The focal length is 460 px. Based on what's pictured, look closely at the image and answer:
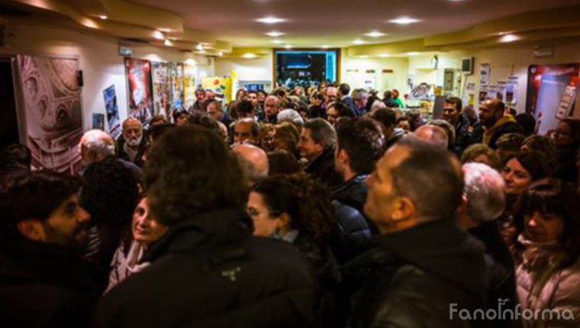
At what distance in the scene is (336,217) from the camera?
2.30 m

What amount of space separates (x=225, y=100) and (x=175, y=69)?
2.52 meters

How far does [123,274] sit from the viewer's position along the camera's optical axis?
209 cm

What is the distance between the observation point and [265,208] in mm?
2018

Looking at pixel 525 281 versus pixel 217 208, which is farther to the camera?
pixel 525 281

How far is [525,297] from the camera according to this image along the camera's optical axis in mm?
2188

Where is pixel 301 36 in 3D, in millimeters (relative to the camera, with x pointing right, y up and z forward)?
(316, 3393, 12375)

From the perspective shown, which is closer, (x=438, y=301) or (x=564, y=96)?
(x=438, y=301)

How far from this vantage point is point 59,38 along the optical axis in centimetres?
571

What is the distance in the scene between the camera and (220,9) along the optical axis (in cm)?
702

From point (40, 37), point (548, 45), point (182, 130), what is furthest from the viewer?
point (548, 45)

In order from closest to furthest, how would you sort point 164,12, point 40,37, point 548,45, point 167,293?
point 167,293
point 40,37
point 164,12
point 548,45

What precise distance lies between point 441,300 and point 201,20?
815 centimetres

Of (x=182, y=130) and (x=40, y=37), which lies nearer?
(x=182, y=130)

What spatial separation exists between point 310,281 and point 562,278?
1303mm

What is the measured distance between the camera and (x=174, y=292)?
118 cm

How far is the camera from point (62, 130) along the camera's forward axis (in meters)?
5.71

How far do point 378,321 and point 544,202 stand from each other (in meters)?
1.40

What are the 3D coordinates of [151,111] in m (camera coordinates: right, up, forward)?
(-2.84, 1.07, 9.51)

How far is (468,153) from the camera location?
344 cm

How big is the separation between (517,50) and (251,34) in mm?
6133

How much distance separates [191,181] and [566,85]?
8655mm

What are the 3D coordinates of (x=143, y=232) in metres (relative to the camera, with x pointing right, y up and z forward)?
(-0.64, -0.30, 2.02)
